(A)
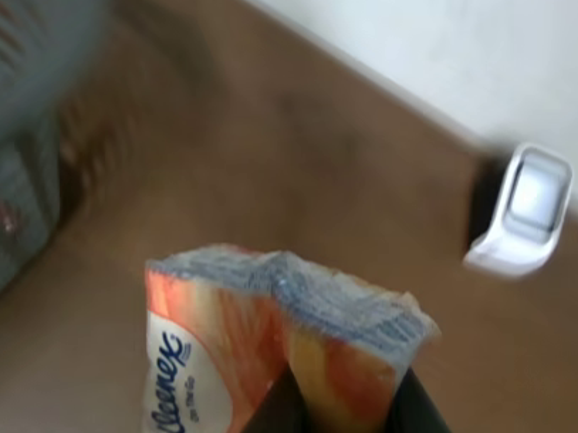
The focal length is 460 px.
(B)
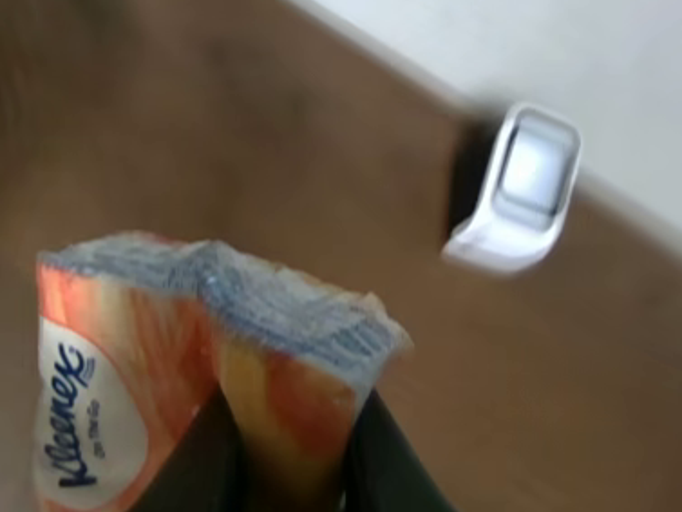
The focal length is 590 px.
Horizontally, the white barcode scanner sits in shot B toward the right.
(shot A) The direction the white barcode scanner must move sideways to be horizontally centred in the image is left.
